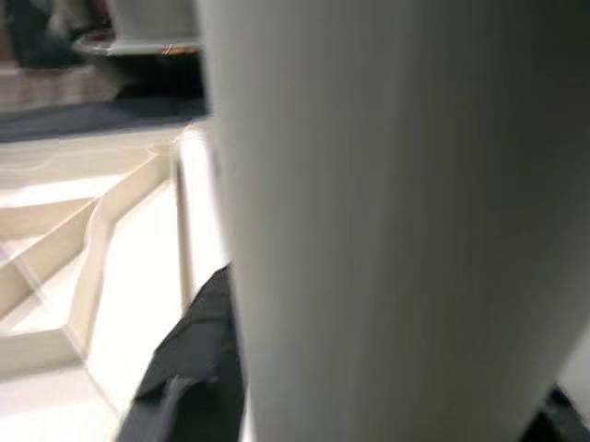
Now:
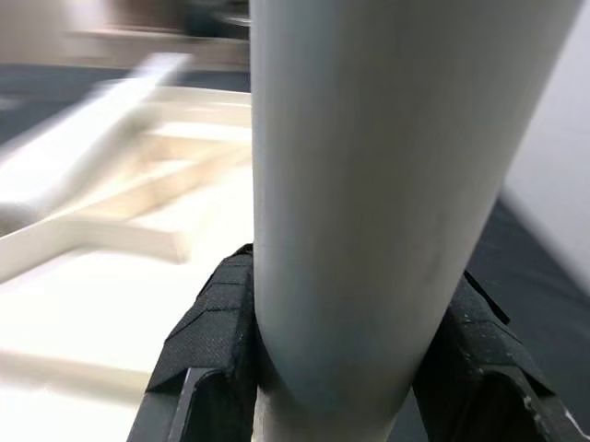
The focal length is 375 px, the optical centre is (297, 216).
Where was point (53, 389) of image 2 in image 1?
out of view
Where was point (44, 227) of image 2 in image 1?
out of view
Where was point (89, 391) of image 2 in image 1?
out of view
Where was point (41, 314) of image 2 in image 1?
out of view
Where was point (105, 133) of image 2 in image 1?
out of view
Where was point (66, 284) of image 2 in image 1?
out of view
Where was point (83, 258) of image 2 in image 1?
out of view
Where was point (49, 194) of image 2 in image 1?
out of view
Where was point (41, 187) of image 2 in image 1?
out of view
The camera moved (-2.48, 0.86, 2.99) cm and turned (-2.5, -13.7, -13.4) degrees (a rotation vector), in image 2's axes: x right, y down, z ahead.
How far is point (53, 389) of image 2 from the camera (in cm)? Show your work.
Match in image 1: out of view, so can't triangulate
Depth by eye ≈ 18.9 cm
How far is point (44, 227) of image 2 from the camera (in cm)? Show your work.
Match in image 1: out of view, so can't triangulate
Depth by eye ≈ 27.0 cm
